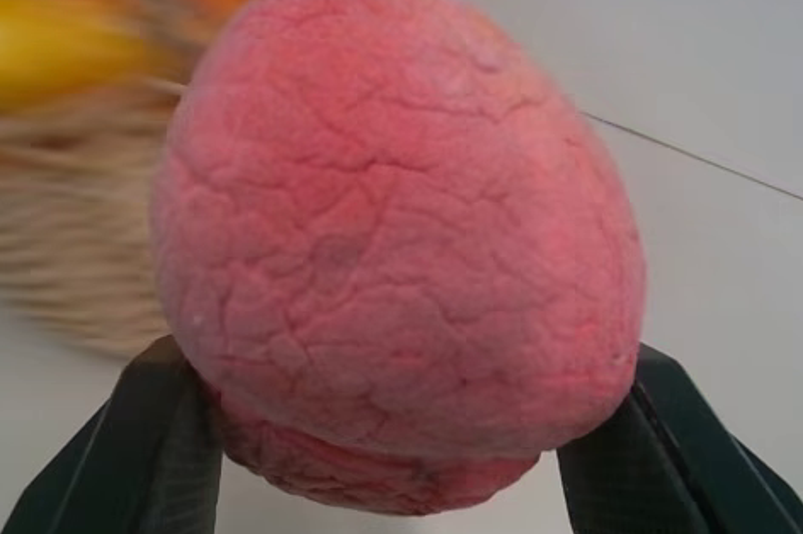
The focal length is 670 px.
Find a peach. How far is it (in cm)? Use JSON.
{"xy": [392, 225], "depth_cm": 6.1}
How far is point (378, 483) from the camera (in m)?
0.07
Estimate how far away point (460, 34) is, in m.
0.07
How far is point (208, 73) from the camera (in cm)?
7.2
